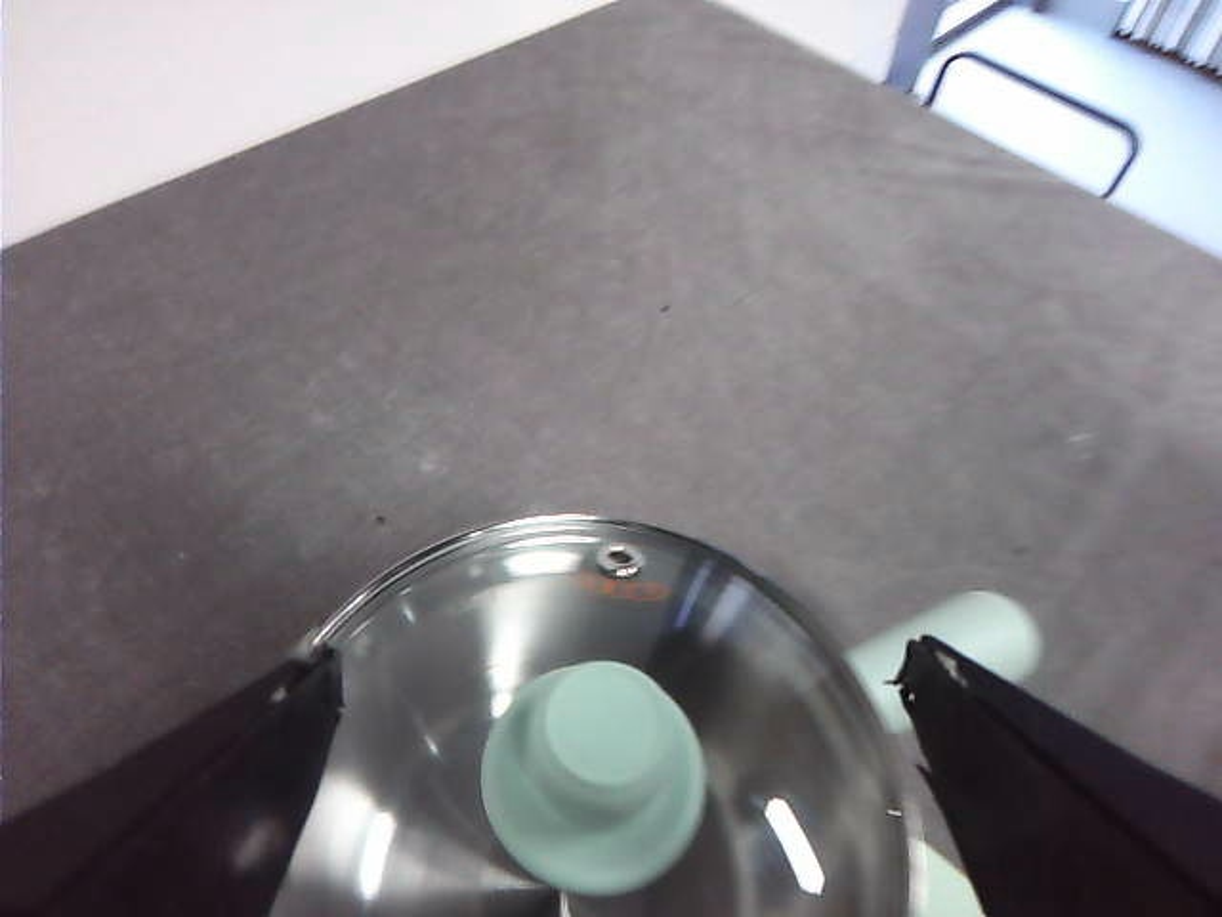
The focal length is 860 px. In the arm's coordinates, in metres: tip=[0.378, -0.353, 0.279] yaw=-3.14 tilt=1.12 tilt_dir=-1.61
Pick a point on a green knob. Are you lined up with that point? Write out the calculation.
Green knob: pixel (590, 774)
Going straight down, the gripper lands at: (602, 865)
Offset right in the picture ~ -0.004 m
Offset up in the picture ~ 0.010 m
Picture right, in the arm's axes = (cos(yaw), sin(yaw)) = (cos(-3.14), sin(-3.14)) = (-1.000, -0.002)
Picture up, in the arm's axes = (-sin(yaw), cos(yaw)) = (0.002, -1.000)
Move = offset right * picture right + offset up * picture up = -0.004 * (-1.000, -0.002) + 0.010 * (0.002, -1.000) = (0.004, -0.010) m
New position = tip + move = (0.378, -0.353) + (0.004, -0.010) = (0.382, -0.363) m
Distance to move = sqrt(0.004**2 + (-0.010)**2) = 0.011 m
Lined up (within 0.02 m)? 0.011 < 0.02, so yes
